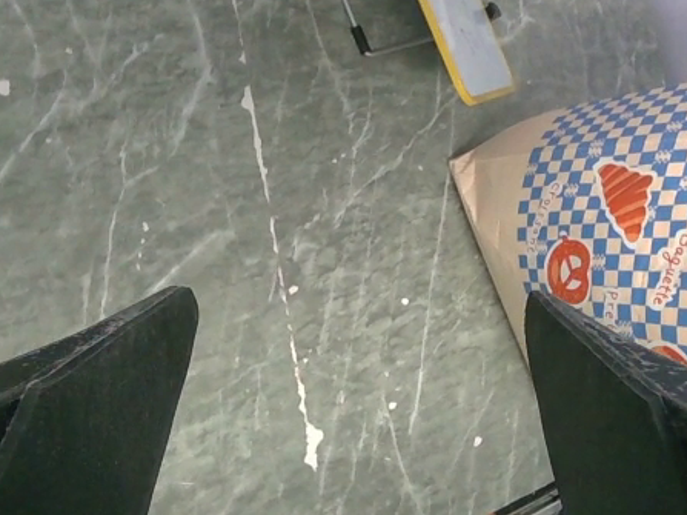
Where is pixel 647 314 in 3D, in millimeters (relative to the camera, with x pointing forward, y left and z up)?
(394, -205, -39)

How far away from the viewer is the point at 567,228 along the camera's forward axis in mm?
459

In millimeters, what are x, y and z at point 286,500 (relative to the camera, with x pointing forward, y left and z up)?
(498, 45, -196)

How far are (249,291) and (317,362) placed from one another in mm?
85

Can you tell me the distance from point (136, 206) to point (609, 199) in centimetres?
35.4

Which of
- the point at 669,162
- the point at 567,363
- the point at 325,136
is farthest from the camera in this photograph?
the point at 325,136

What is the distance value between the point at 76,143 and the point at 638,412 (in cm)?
44.5

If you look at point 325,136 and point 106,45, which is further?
point 325,136

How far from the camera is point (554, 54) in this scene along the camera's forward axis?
685 mm

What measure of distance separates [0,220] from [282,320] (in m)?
0.22

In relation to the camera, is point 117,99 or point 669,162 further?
point 117,99

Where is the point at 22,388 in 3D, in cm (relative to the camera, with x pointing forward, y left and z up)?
(8.8, 4.5, -1.8)

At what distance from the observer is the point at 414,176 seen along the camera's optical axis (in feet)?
1.90

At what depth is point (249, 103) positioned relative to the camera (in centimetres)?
50.8

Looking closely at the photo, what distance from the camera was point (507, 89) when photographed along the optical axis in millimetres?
574

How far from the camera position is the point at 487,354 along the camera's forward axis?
60.5 cm

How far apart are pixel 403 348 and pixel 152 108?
29.8 centimetres

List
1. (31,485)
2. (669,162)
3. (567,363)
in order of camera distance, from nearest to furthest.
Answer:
1. (31,485)
2. (567,363)
3. (669,162)

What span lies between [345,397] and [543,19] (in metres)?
0.49

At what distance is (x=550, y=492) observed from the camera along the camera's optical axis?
2.073 ft

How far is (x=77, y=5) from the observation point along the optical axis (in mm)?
451

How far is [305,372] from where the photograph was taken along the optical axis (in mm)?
513

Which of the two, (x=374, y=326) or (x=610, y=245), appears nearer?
(x=610, y=245)
